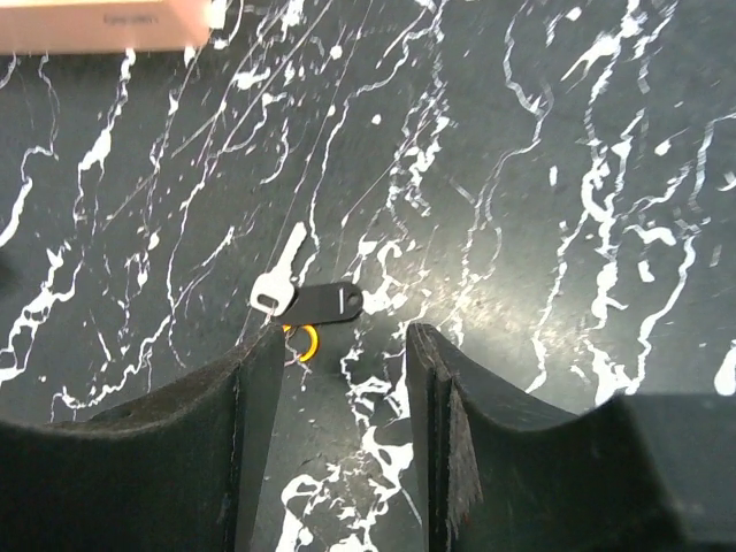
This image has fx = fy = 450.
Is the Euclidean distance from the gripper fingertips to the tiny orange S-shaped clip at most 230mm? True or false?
true
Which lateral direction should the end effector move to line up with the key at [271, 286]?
left
